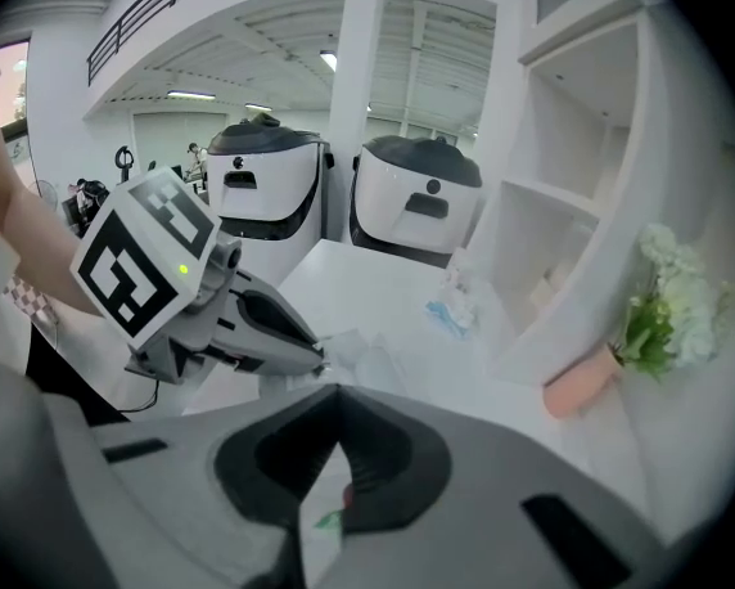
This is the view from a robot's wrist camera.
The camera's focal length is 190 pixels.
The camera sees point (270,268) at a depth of 91 centimeters.
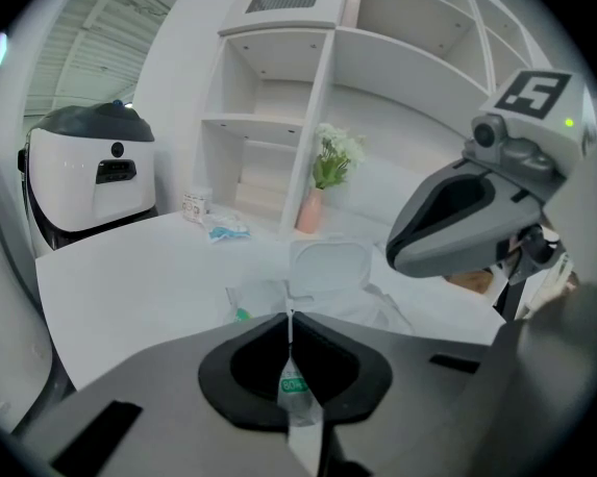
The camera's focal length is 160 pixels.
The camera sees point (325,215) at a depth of 53 centimeters.
